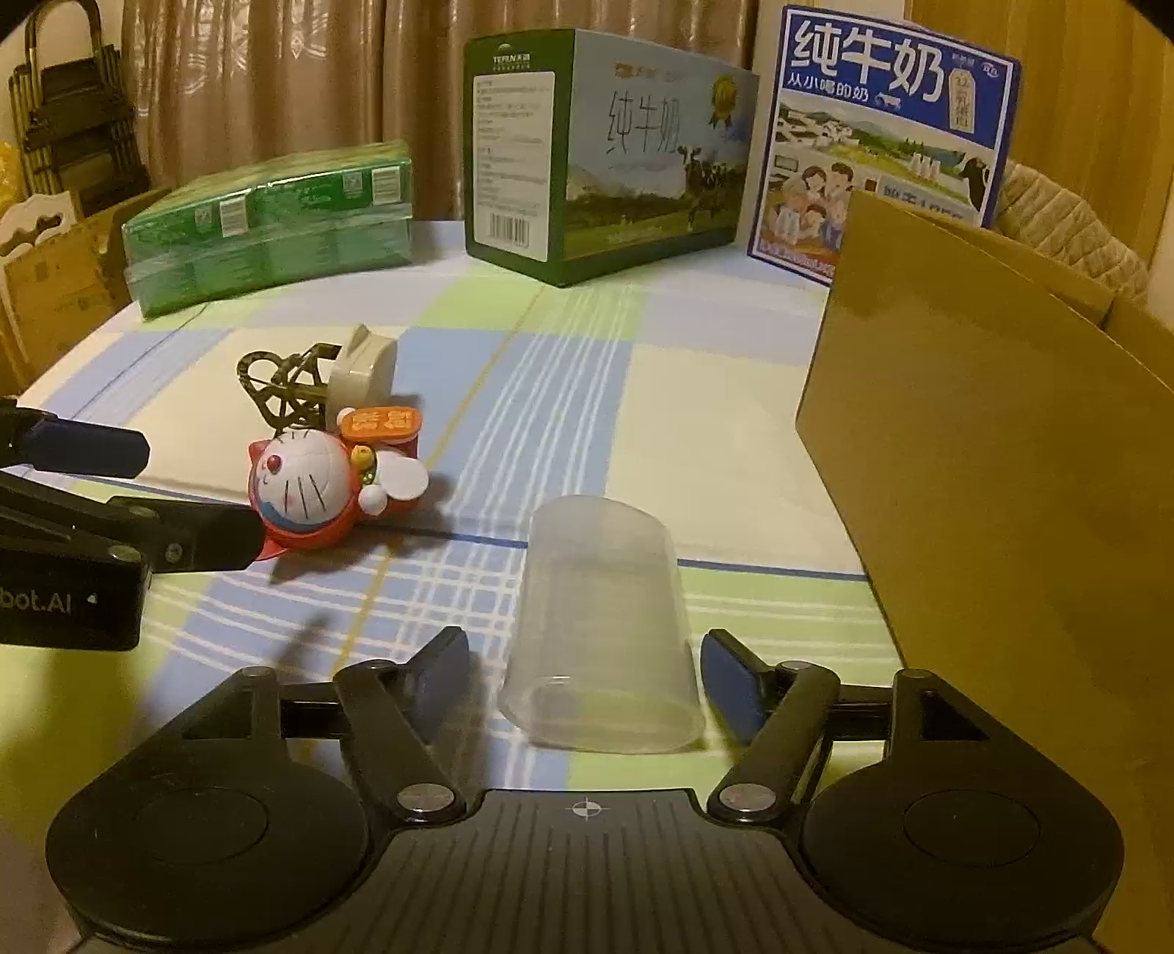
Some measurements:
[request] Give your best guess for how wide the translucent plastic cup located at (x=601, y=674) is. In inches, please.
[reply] Somewhere near 1.7 inches.
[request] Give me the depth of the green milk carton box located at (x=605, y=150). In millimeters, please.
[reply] The green milk carton box located at (x=605, y=150) sits about 342 millimeters away.
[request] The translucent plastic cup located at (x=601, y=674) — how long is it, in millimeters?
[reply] Looks like 71 millimeters.
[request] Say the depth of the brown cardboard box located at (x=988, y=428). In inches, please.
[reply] Maybe 4.8 inches.
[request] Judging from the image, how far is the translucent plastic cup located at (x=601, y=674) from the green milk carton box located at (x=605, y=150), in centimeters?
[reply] It comes to 37.4 centimeters.
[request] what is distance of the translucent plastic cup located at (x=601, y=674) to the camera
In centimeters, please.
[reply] Roughly 11.7 centimeters.
